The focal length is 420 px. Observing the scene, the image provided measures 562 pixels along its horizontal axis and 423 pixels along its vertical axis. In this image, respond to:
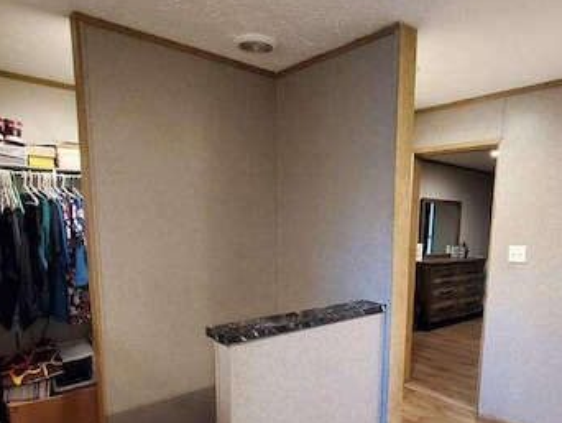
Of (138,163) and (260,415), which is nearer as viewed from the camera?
(260,415)

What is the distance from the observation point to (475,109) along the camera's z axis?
3.04 meters

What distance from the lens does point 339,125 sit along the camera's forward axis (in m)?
2.31

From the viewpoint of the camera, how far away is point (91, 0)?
1.99 m

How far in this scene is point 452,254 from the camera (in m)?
5.64

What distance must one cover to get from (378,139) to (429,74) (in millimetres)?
885

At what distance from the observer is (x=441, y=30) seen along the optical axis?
6.76 feet

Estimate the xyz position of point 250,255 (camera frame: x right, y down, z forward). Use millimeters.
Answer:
(-173, 300, 2650)

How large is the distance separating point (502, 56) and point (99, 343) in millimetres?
2616

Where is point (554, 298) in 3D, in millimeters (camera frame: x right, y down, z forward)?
(1797, 571, 2485)

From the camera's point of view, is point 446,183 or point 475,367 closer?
point 475,367

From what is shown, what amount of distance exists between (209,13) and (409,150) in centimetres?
109

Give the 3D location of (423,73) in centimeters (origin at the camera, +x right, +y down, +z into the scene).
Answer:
(90, -83, 263)

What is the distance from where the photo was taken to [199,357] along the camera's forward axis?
96.9 inches

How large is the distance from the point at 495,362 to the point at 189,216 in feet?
7.72

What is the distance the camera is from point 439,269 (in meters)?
5.10

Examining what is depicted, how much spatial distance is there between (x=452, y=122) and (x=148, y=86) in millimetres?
2172

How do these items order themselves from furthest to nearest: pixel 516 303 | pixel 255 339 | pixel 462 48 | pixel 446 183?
pixel 446 183
pixel 516 303
pixel 462 48
pixel 255 339

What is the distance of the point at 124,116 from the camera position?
224 centimetres

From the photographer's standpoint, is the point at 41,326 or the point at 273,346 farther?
the point at 41,326

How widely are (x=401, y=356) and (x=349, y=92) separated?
140 cm

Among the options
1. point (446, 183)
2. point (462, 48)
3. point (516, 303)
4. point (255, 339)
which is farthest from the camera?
point (446, 183)

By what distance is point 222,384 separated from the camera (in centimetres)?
152
